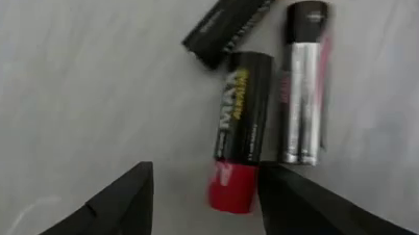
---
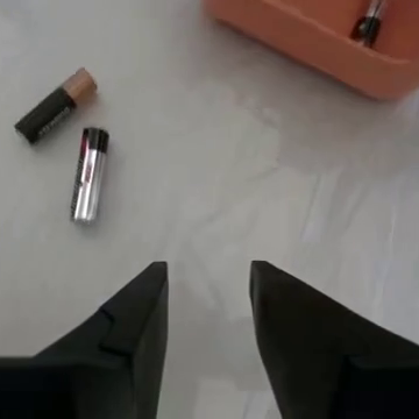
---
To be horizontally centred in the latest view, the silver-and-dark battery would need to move right.
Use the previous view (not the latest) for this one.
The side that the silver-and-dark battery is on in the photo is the right.
